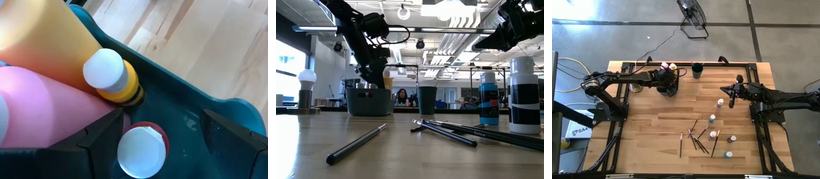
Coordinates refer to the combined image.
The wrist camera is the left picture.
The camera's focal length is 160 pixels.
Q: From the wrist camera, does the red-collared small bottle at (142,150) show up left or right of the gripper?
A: left
